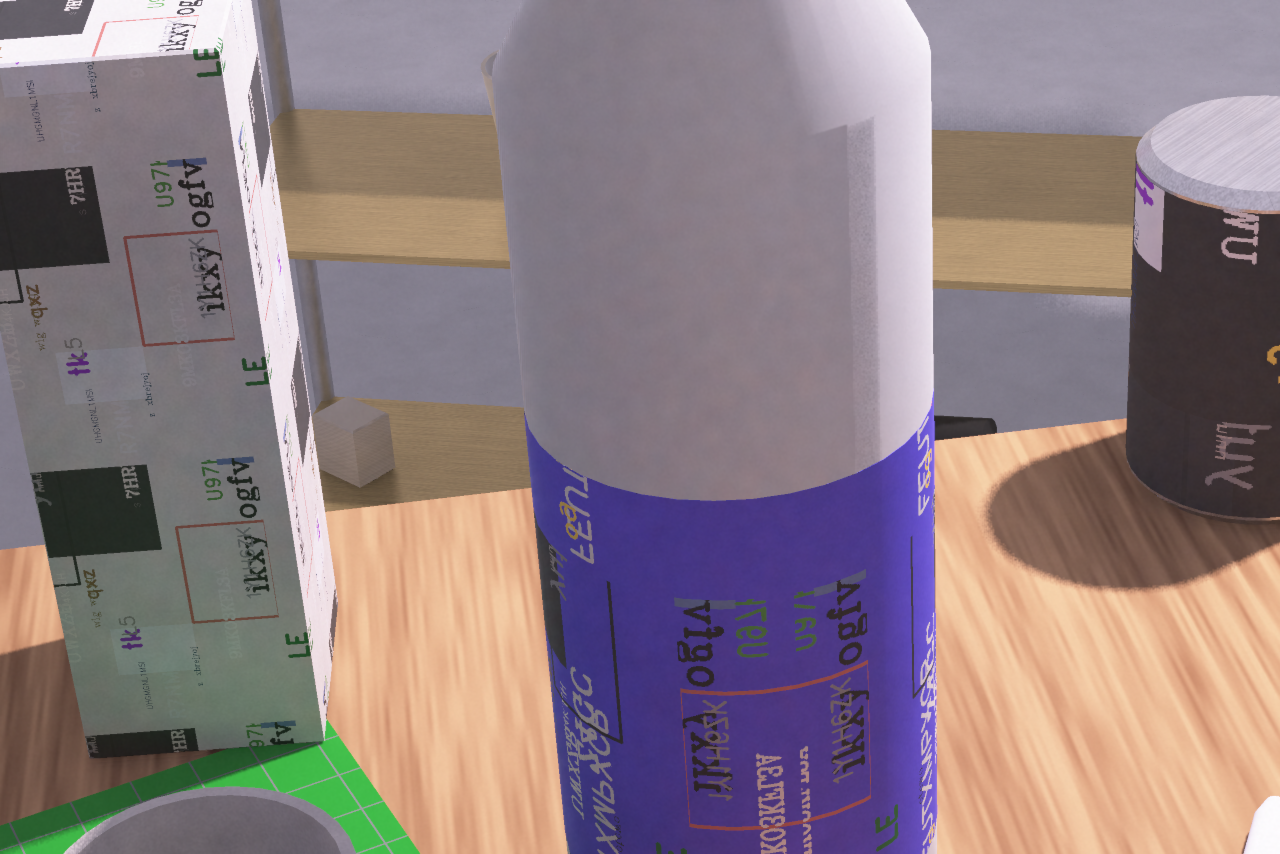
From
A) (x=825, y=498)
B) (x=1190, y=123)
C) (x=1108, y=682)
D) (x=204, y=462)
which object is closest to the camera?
(x=825, y=498)

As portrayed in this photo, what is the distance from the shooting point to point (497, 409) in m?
2.07

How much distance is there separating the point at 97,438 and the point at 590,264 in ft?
0.69

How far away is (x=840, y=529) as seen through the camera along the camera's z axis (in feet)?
1.80

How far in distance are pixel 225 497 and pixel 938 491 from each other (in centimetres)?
24.0

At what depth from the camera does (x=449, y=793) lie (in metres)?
0.71

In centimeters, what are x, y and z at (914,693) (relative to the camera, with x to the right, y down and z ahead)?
(6.0, 5.9, 58.9)

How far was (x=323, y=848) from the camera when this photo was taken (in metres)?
0.57

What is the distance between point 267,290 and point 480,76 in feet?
8.64

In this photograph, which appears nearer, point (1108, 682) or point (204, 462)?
point (204, 462)

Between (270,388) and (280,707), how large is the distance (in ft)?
0.33

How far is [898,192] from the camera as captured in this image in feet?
1.72

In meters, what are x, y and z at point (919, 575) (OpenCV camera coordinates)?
(0.060, 0.032, 0.576)

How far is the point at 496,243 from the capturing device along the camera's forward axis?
1767 millimetres

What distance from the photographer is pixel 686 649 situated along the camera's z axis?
55.9cm

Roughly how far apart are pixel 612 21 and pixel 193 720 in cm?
29.7

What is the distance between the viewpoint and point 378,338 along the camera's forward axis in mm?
2718

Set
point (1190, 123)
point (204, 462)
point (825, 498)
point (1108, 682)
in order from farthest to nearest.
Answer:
1. point (1190, 123)
2. point (1108, 682)
3. point (204, 462)
4. point (825, 498)

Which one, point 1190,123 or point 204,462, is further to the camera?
point 1190,123

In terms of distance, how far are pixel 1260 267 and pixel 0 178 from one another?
1.135ft

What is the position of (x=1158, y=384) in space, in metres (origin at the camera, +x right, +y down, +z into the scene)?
(0.153, -0.013, 0.791)

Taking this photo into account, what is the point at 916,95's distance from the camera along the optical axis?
0.52 meters

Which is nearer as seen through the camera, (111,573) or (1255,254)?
(111,573)
